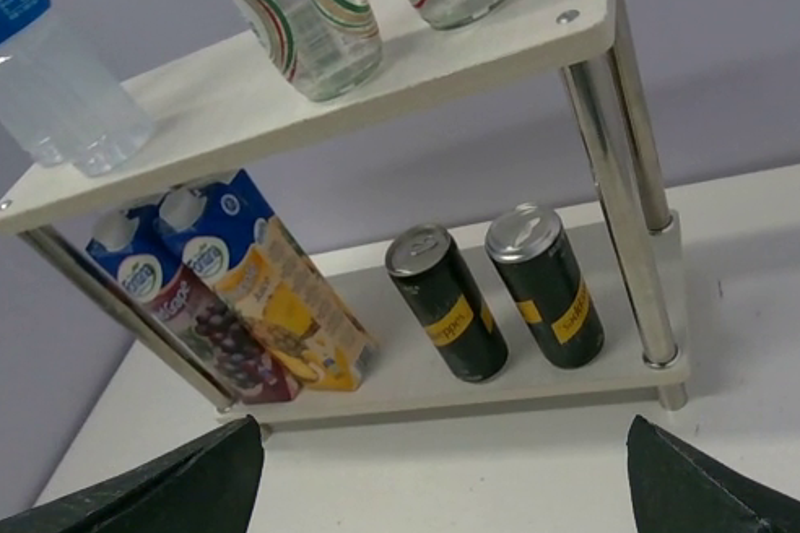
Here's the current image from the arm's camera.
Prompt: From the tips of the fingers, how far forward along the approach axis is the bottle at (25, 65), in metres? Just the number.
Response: 0.311

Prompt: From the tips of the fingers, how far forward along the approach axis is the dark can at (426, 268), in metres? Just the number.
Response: 0.268

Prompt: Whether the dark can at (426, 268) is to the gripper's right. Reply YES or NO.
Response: NO

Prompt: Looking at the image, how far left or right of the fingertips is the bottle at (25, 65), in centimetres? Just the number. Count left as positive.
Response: +27.4

